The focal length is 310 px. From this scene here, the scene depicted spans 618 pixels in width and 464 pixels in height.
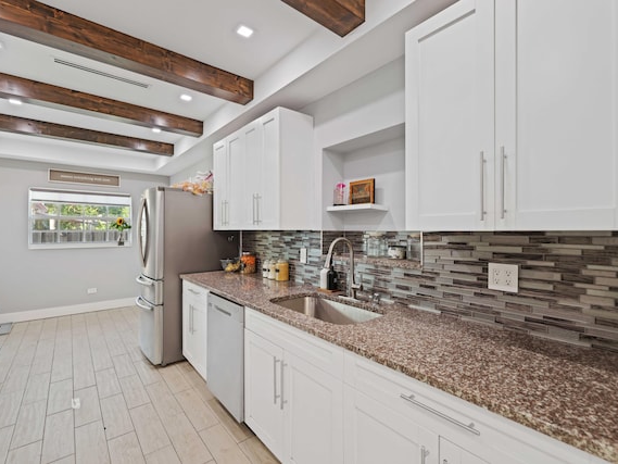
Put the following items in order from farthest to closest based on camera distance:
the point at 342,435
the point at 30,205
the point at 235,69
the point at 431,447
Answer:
the point at 30,205, the point at 235,69, the point at 342,435, the point at 431,447

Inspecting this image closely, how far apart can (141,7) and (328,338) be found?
2.17 metres

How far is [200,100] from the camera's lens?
3.12 metres

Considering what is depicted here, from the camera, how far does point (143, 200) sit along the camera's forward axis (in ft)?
10.9

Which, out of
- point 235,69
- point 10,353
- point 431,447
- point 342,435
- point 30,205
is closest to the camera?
point 431,447

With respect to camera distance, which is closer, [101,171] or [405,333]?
[405,333]

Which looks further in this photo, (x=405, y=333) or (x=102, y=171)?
(x=102, y=171)

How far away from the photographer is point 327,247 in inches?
96.5

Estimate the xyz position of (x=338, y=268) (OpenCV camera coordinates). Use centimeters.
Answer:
(23, 28, 231)

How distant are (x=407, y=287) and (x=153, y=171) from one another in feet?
17.7

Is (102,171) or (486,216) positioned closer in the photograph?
(486,216)

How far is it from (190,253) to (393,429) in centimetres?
278

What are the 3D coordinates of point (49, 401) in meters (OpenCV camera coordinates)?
(-2.09, 1.37, 2.57)

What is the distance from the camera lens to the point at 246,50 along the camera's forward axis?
2260 mm

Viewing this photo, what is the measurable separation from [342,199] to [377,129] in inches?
24.3

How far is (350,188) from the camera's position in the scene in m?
2.37

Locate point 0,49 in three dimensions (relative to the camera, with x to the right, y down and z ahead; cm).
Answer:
(-225, -133, 234)

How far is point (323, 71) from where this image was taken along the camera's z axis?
205 centimetres

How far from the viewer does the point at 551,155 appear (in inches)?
38.2

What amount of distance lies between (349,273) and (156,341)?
2.16 meters

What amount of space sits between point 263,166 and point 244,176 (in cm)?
34

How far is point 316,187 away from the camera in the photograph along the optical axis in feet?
8.09

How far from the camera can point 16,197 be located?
4.88 metres
